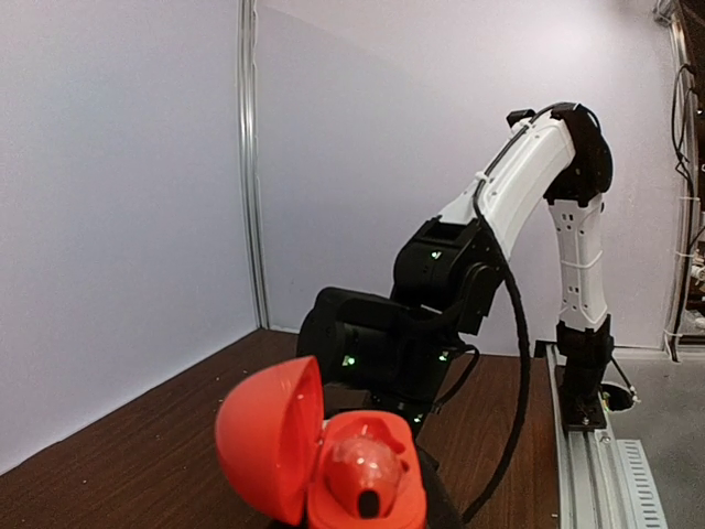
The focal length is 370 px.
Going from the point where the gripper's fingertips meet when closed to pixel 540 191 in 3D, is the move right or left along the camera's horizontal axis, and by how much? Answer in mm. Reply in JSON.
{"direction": "right", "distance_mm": 168}

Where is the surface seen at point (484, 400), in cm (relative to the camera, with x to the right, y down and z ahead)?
(19.8, 20.3, 55.9)

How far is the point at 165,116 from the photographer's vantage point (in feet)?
2.158

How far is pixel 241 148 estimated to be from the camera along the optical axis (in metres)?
0.898

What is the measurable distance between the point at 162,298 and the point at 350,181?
0.488 meters

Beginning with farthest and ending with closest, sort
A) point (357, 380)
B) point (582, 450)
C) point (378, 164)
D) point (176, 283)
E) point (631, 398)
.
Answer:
point (378, 164), point (176, 283), point (631, 398), point (582, 450), point (357, 380)

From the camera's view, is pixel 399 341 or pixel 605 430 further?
pixel 605 430

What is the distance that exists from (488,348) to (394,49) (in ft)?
2.312

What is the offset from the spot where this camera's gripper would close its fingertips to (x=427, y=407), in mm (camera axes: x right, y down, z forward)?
(52, 54, 193)

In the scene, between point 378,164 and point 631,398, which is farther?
point 378,164

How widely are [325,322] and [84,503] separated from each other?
1.384 feet

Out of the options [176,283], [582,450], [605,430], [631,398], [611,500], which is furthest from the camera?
[176,283]

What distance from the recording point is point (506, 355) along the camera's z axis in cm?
77.6

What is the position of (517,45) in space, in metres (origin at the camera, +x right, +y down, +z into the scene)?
(0.318, -0.472, 0.616)

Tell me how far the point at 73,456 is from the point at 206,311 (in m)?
0.463

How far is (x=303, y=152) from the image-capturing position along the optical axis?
0.862 meters

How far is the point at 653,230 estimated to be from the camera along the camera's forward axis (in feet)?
1.932

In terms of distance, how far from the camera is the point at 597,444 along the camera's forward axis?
39.9 cm

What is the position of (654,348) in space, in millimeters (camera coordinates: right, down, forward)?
(640, 159, 627)

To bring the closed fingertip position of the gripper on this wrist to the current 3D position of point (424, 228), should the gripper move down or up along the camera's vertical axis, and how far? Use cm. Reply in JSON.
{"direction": "up", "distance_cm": 9.4}

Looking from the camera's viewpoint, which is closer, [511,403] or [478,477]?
[478,477]

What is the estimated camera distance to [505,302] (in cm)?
75.3

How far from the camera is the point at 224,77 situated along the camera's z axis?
806mm

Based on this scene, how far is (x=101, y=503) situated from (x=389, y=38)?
38.96 inches

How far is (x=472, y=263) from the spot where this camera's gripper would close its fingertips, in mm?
204

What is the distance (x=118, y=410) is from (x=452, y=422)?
0.574 metres

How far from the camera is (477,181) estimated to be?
0.324 meters
